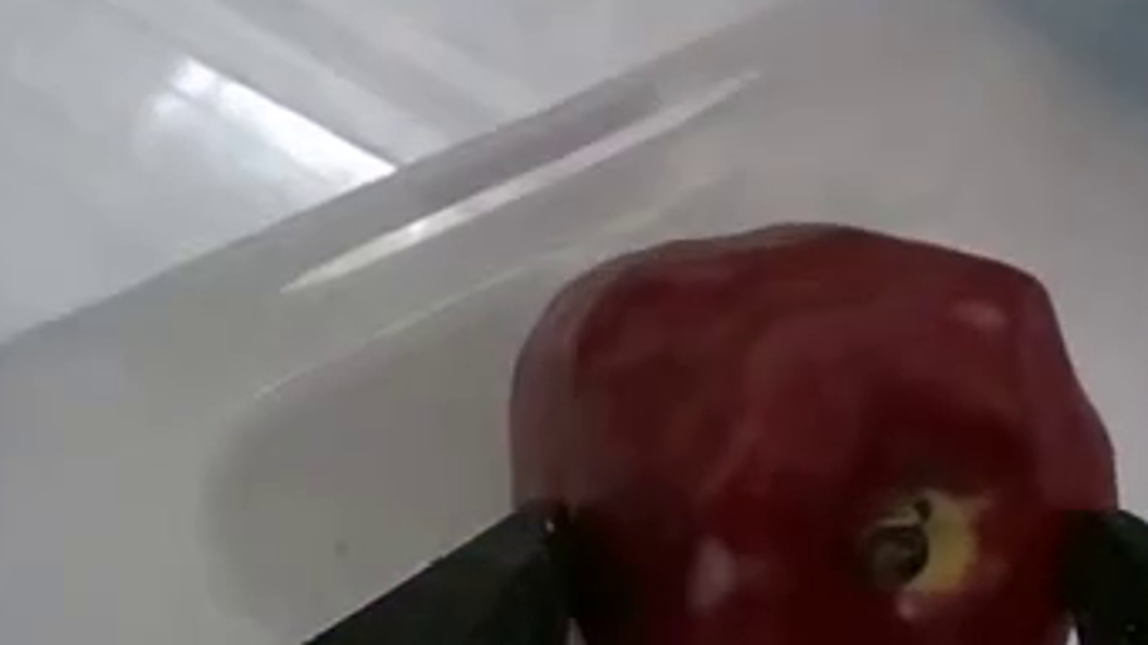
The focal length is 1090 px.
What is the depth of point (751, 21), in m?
0.187
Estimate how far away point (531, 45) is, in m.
0.182
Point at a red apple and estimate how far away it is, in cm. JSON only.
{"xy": [808, 504], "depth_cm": 9.8}
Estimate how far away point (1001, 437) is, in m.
0.102
